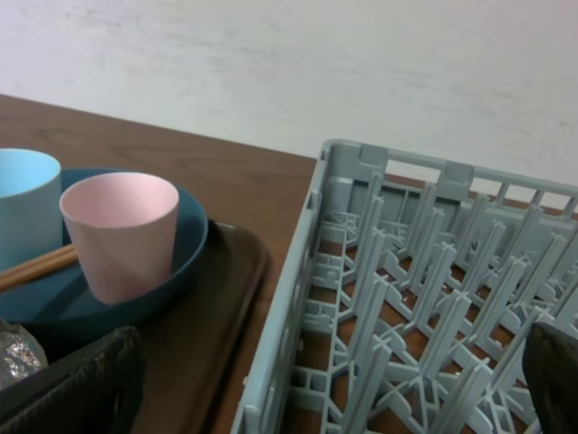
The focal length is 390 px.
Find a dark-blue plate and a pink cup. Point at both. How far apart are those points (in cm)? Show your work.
Dark-blue plate: at (52, 305), depth ≈ 28.4 cm
Pink cup: at (118, 205), depth ≈ 30.2 cm
Gap across the image ≈ 8.4 cm
Depth gap = 30.2 - 28.4 = 1.8 cm
Straight-line distance = sqrt(gap across the image^2 + depth gap^2) = sqrt(8.4^2 + 1.8^2) = 8.6 cm
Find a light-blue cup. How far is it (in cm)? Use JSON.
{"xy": [0, 181], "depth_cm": 29.5}
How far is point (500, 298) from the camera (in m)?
0.305
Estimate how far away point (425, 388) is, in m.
0.266
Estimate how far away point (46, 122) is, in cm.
56.0
